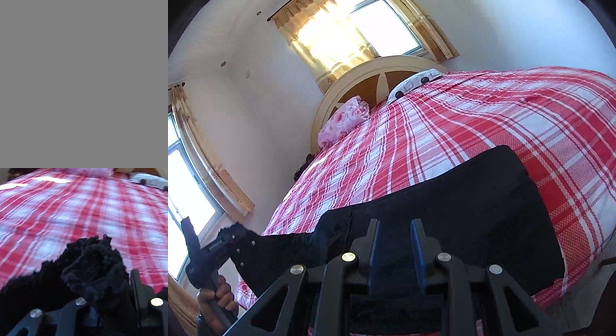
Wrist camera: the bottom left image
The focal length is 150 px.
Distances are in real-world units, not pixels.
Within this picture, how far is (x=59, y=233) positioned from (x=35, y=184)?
0.550 meters

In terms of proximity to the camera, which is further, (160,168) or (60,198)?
(160,168)

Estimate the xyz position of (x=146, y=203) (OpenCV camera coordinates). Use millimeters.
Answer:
(359, -281, 787)

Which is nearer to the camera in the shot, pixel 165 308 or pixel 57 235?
pixel 165 308

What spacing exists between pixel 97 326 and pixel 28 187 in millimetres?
814

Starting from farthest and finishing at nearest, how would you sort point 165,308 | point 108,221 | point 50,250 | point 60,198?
point 60,198 > point 108,221 > point 50,250 > point 165,308

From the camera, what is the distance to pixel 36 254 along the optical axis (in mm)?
346

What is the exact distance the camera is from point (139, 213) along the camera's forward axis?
65.2cm

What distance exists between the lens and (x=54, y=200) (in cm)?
60.4

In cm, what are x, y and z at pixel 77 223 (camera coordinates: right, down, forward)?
(-2.2, -9.1, 47.7)

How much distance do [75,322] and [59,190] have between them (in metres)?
0.777

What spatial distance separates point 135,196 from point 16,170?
129.1 cm

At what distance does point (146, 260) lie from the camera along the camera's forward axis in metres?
0.375

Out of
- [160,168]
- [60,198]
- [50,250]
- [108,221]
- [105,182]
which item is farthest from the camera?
[160,168]

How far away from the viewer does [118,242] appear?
0.431 m

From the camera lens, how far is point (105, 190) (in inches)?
34.60

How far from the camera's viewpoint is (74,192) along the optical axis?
737mm

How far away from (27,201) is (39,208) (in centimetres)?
9.5

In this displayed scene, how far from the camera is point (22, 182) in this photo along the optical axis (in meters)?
0.809

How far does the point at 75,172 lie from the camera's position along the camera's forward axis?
1160 millimetres

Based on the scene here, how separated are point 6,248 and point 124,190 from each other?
0.889 meters

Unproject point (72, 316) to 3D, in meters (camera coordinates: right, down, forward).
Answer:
(-0.007, 0.034, 0.073)

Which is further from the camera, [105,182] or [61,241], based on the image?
[105,182]
